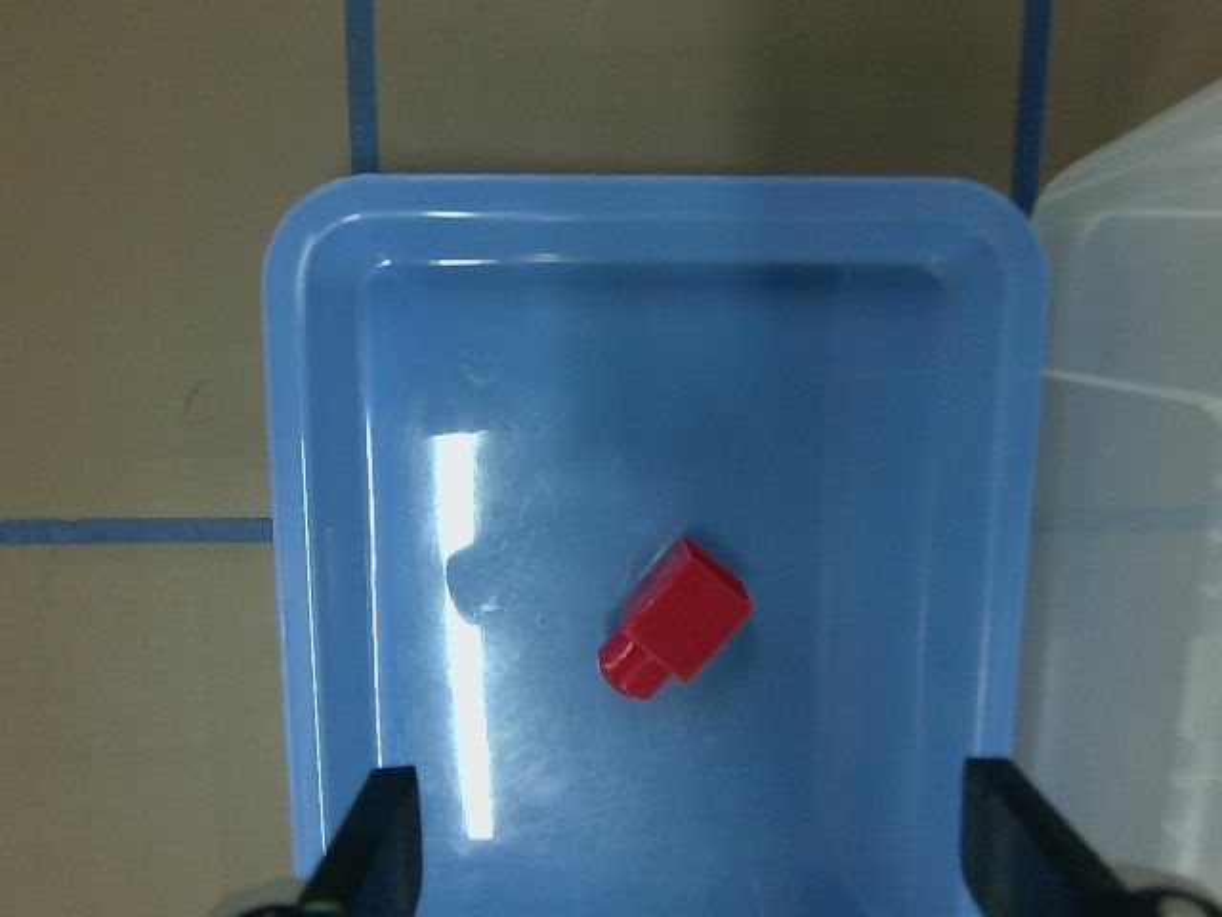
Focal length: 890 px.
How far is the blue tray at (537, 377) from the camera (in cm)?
31.0
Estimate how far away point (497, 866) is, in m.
0.356
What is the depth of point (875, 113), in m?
0.316
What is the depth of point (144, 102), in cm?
31.2
